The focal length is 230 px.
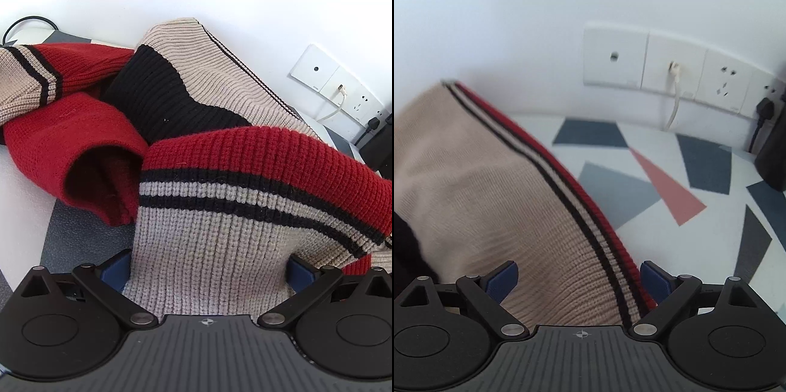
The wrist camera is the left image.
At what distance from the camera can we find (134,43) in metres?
0.329

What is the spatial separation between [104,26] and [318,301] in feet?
1.510

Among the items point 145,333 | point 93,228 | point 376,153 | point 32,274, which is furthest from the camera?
point 376,153

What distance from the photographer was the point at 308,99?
425 millimetres

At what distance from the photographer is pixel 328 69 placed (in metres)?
0.355

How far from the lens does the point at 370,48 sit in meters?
0.286

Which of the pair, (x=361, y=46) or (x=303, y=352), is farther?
(x=361, y=46)

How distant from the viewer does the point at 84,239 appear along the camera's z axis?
15.0 cm

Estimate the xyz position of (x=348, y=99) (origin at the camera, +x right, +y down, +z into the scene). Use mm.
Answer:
(351, -231, 403)

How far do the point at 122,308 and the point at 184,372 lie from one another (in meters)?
0.034

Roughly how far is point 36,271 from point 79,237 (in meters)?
0.072

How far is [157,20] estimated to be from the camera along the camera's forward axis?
0.298 m

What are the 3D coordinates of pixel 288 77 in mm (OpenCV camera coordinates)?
(184, -242, 385)

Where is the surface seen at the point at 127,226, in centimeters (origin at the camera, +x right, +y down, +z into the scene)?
(-5.3, 2.4, 17.0)

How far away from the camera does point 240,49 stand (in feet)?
1.132

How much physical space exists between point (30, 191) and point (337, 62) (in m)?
0.536

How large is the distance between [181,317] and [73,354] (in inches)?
1.35

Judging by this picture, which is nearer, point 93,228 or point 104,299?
point 104,299

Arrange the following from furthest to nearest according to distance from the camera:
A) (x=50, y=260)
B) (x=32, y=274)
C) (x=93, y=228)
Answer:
(x=93, y=228), (x=50, y=260), (x=32, y=274)

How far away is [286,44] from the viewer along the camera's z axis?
12.83 inches

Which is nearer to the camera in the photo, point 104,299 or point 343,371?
point 343,371

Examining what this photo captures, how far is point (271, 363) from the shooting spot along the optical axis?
1.60 inches
